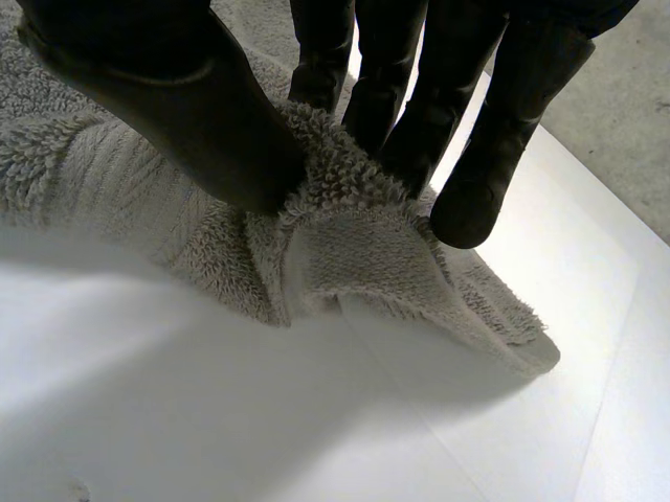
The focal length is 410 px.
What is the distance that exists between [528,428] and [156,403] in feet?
0.535

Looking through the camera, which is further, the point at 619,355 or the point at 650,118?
the point at 650,118

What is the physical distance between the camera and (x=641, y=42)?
0.498 meters

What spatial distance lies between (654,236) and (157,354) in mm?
613

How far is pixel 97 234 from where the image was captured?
0.135 meters

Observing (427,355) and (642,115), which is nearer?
(427,355)

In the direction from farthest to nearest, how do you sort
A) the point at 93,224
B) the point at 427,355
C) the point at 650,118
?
the point at 650,118, the point at 427,355, the point at 93,224

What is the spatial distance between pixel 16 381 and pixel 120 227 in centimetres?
5.3

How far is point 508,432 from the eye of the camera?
0.182 meters

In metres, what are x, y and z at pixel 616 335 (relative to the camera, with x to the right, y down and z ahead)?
(0.202, 0.062, 0.290)

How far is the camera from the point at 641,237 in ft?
1.583

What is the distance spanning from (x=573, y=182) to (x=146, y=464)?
0.515m

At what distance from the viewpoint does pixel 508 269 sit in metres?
0.273

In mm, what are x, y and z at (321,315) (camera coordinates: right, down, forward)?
(-4, 27, 166)

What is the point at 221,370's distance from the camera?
5.34 inches

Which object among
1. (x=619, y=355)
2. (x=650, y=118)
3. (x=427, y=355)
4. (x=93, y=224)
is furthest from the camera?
(x=650, y=118)

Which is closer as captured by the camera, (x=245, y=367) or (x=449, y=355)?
(x=245, y=367)

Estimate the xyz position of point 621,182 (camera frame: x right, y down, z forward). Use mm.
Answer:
(391, -88, 550)

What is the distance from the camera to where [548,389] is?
0.214 meters

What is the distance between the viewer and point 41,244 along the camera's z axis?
0.131m

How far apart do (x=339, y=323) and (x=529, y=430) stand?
105mm

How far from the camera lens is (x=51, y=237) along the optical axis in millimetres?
132

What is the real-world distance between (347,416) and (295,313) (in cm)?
4.1
